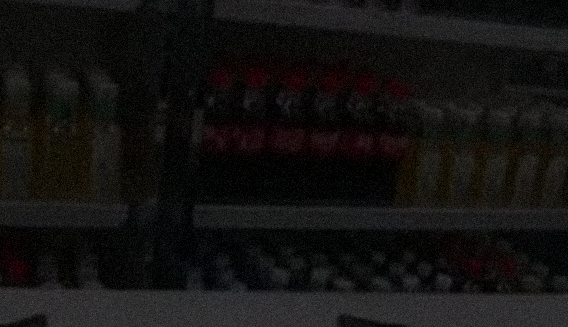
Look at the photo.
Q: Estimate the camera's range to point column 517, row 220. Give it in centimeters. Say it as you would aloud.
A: One hundred forty-eight centimetres
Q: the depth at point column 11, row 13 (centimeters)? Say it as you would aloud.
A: One hundred twenty-nine centimetres
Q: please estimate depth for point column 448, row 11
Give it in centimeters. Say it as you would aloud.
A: One hundred forty-two centimetres
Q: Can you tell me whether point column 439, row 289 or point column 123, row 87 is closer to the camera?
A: Point column 123, row 87
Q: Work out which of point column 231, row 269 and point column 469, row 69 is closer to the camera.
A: Point column 231, row 269
